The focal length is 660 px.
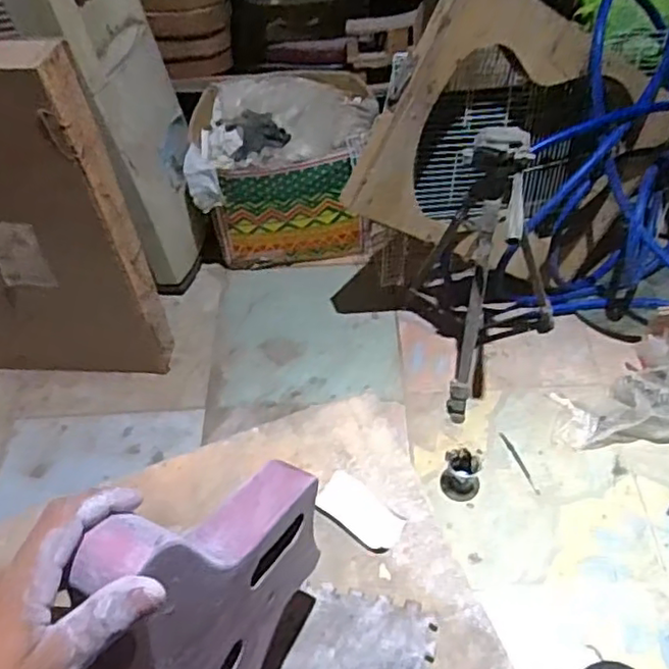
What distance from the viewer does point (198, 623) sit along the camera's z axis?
0.403 m

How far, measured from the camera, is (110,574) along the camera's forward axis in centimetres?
31.8

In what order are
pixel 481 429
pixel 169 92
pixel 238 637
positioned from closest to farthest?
1. pixel 238 637
2. pixel 481 429
3. pixel 169 92

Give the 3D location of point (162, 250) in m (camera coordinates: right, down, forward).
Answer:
(-0.365, -0.179, 1.399)

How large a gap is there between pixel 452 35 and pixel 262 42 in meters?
0.595

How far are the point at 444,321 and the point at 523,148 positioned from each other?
0.496 m

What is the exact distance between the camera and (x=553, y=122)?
1.231 meters

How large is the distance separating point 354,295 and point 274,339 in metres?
0.202

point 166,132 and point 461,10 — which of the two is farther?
point 166,132

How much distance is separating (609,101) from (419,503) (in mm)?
895

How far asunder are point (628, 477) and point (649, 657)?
0.301m

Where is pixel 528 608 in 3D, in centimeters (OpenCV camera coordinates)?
(30.3, 42.7, 102.8)

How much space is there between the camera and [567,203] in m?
1.259

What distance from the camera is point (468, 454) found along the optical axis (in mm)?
1168

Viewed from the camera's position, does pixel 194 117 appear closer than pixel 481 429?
No

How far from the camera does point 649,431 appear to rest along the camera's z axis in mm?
1189

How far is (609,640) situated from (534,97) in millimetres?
924

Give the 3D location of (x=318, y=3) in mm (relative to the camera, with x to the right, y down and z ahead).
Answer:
(-34, -716, 1425)

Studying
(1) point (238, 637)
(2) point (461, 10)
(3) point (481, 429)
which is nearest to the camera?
(1) point (238, 637)

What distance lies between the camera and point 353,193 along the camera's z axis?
1.155m

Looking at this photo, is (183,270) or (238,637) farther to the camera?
(183,270)

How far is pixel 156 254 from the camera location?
54.79 inches

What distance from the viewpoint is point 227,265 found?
1.557m
